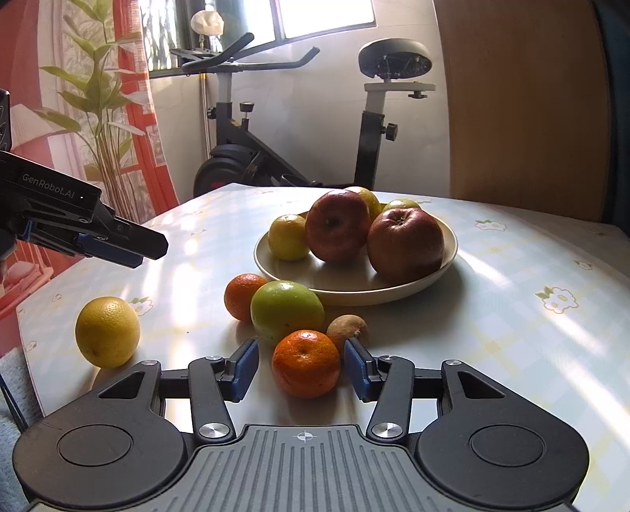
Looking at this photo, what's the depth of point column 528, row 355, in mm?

The camera is 151 mm from point column 528, row 355.

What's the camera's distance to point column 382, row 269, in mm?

Somewhere near 232 mm.

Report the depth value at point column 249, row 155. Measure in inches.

That's 39.9 in.

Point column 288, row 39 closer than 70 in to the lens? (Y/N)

Y

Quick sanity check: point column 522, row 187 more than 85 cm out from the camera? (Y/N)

N

